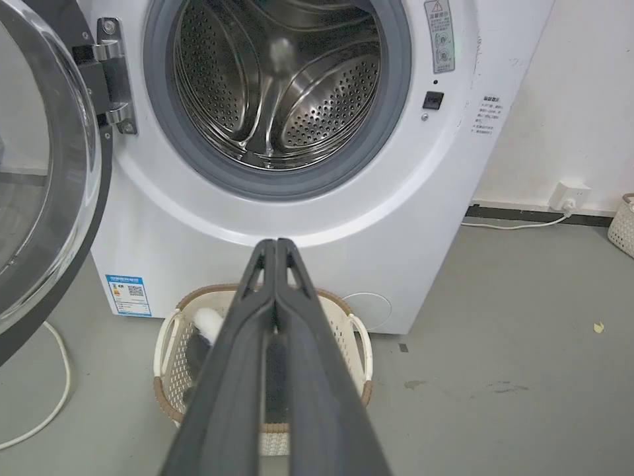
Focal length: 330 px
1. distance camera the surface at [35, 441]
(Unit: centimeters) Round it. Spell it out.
Forty-four centimetres
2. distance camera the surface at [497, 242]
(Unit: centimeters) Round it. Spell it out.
One hundred seven centimetres
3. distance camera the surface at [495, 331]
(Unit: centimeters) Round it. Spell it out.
Seventy-seven centimetres
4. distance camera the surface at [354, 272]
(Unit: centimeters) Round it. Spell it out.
Fifty-seven centimetres
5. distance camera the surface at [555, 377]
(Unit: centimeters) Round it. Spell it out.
Sixty-nine centimetres
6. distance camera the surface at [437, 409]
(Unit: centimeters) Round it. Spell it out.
Sixty centimetres
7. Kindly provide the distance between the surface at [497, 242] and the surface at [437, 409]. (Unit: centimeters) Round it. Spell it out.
Sixty-five centimetres
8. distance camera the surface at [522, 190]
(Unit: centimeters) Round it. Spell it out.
One hundred twelve centimetres
